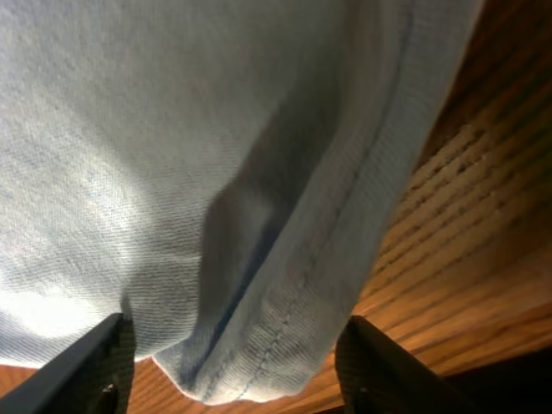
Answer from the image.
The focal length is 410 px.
Input: how far do my fingers have to go to hit the fabric at pixel (x=133, y=132), each way
Give it in cm.
Output: 1.9 cm to the left, 4.8 cm up, 0.4 cm forward
